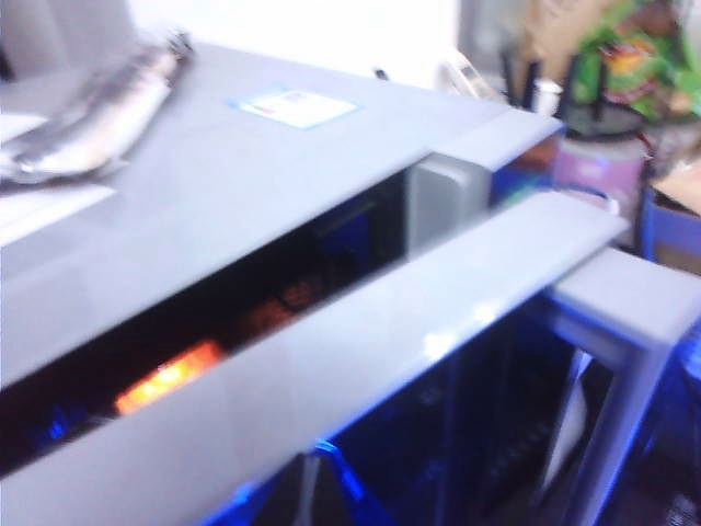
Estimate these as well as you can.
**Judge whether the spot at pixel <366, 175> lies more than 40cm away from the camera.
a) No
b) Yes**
a) No

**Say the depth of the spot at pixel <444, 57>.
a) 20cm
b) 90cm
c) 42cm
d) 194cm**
b) 90cm

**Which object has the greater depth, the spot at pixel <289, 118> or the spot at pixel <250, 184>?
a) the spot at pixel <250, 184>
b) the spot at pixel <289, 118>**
b) the spot at pixel <289, 118>

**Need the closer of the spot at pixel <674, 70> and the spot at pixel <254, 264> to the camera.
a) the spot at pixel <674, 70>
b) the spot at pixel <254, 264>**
b) the spot at pixel <254, 264>

